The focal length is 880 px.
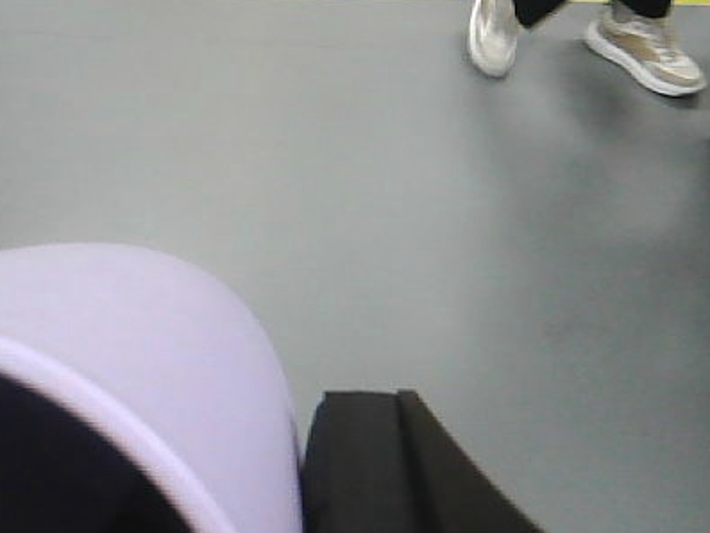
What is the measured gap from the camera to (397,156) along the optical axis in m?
1.745

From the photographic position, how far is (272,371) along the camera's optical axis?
127 millimetres

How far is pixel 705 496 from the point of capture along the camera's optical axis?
1.336 m

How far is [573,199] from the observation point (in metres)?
1.696

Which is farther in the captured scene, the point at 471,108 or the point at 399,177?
the point at 471,108

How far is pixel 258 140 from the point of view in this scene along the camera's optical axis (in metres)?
1.756

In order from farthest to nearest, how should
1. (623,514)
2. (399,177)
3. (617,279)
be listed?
(399,177) > (617,279) > (623,514)

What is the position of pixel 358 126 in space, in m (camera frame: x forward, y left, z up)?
(1.797, -0.008, 0.287)

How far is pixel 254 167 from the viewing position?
5.603 ft

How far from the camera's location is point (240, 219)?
161.8 centimetres

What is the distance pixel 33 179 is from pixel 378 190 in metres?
0.665

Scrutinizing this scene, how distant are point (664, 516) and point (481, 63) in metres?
0.999

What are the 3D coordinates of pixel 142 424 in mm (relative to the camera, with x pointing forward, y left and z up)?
(77, 19, -14)

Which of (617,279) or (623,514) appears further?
(617,279)

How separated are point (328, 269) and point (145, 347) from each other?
1.463m

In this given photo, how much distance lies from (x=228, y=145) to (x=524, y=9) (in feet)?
2.106

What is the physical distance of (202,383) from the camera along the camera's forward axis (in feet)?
0.317

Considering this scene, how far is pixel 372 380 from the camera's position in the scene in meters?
1.413

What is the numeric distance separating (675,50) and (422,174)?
656 mm

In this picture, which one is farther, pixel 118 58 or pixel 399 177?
pixel 118 58

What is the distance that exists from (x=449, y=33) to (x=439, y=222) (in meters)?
0.592

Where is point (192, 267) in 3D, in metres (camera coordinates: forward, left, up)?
(0.139, 0.026, 0.000)

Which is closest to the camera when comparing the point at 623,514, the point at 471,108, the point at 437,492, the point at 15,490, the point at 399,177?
the point at 437,492
